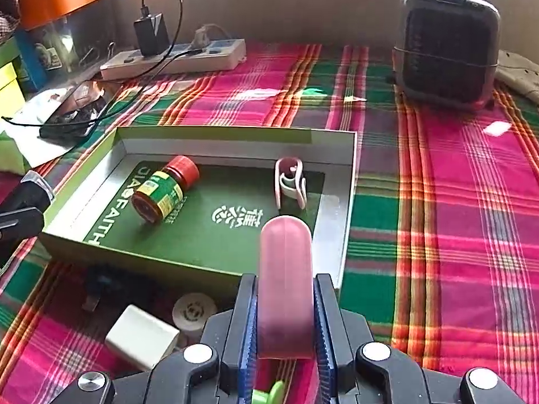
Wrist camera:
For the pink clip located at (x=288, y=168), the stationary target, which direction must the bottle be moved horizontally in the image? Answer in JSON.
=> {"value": "right"}
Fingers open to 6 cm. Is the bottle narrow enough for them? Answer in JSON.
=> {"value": true}
